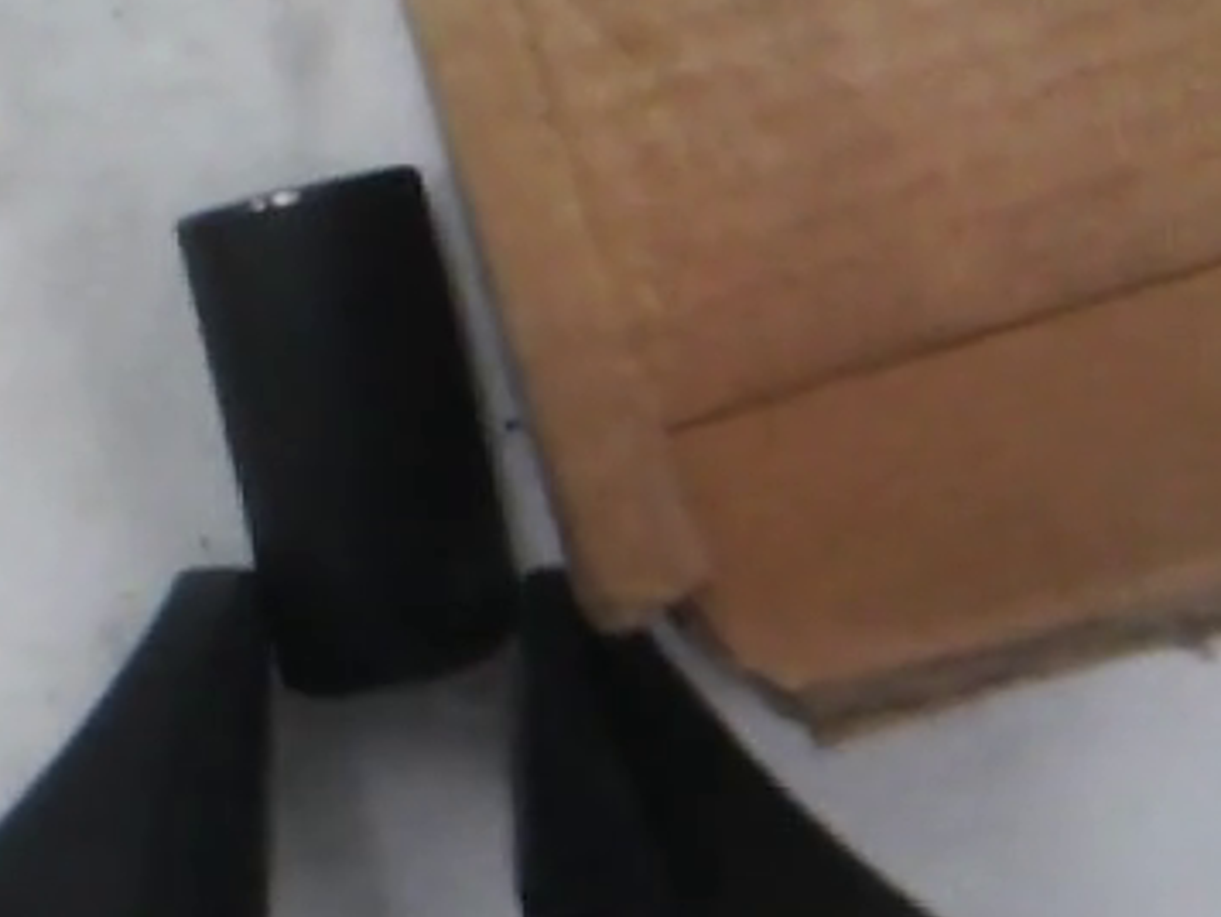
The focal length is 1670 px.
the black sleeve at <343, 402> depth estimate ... 0.11 metres
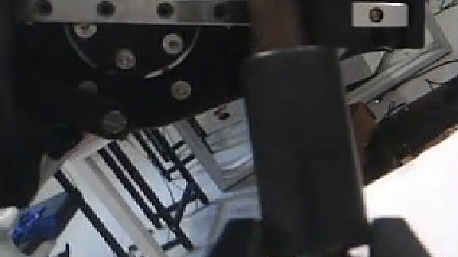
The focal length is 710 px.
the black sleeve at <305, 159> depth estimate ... 0.11 metres
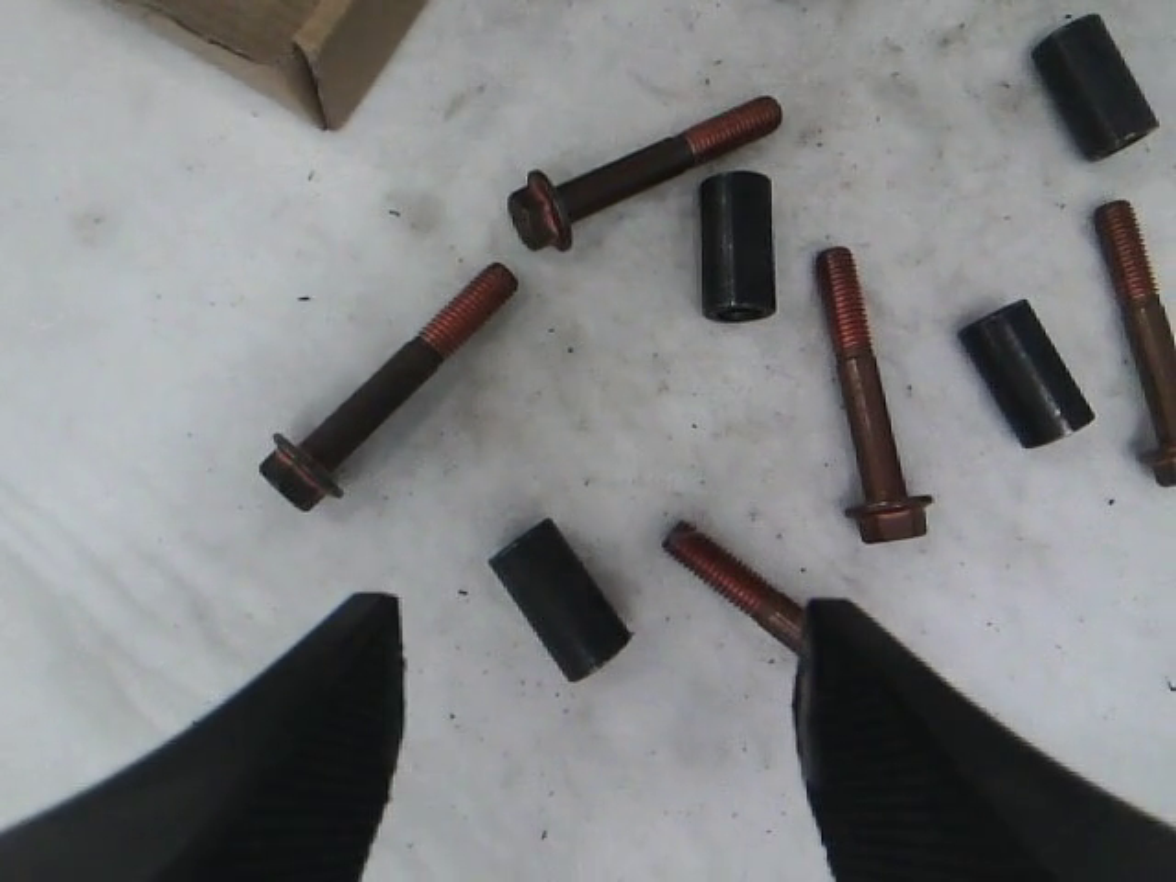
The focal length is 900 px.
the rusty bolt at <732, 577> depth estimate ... 0.21 metres
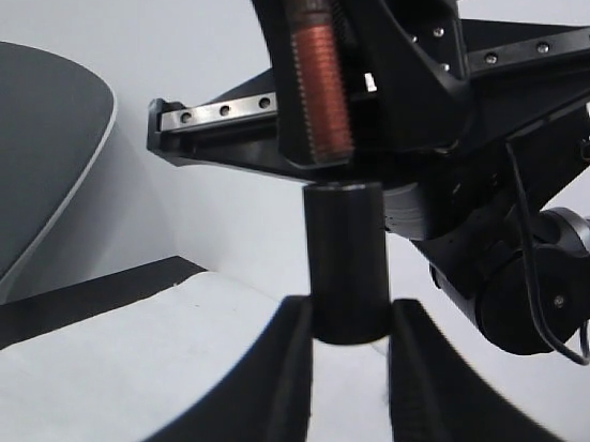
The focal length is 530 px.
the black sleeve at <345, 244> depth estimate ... 0.11 metres
